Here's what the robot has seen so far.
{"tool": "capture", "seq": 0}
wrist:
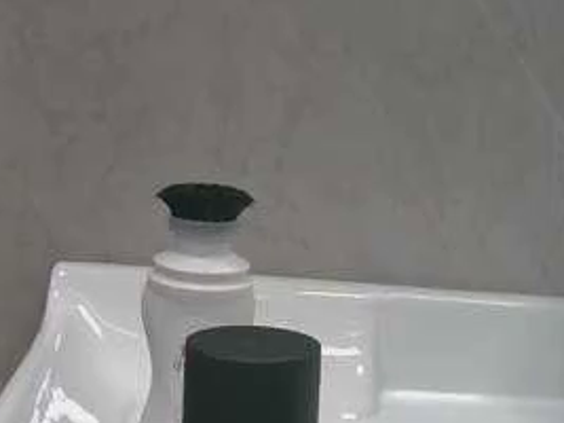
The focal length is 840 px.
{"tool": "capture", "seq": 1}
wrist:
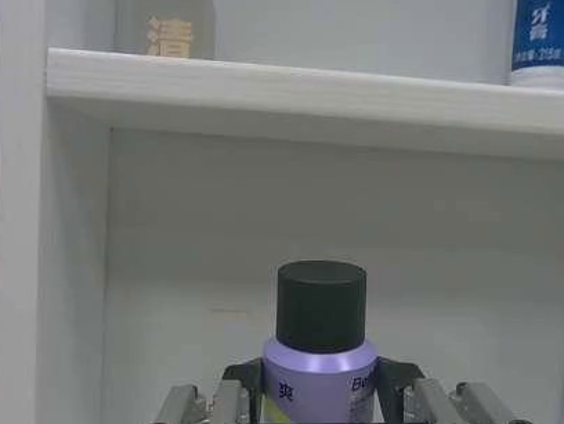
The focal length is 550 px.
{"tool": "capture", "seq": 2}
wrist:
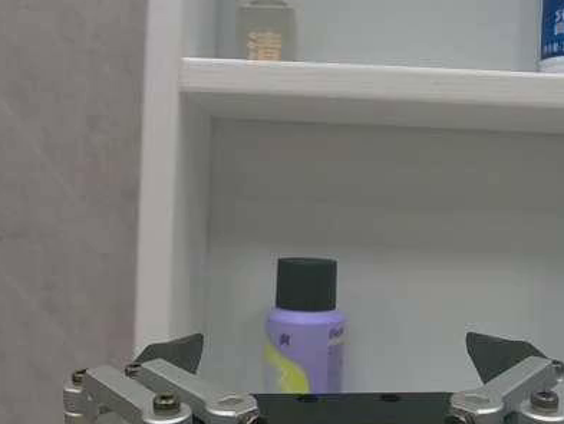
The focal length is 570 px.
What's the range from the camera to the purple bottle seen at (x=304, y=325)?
Approximately 30.2 centimeters.
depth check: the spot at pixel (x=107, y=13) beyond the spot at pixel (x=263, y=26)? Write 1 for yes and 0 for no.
1
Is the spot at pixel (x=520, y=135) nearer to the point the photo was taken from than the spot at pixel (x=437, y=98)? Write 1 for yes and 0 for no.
0
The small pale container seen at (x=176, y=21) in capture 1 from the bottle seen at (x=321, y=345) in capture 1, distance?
Approximately 14.9 centimeters.
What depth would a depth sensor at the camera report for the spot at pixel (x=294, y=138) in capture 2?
Approximately 37.7 centimeters.
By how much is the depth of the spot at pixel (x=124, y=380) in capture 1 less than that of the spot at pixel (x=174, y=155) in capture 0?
25.2 centimeters.
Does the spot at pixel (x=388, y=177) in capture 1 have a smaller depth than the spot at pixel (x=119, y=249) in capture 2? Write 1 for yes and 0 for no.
1
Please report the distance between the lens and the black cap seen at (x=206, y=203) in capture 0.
Approximately 30.4 centimeters.
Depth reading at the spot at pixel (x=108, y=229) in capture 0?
Approximately 54.9 centimeters.
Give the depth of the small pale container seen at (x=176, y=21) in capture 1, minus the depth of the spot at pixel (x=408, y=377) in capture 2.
-12.8 centimeters.
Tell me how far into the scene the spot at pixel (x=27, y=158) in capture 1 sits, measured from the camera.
Approximately 19.6 centimeters.
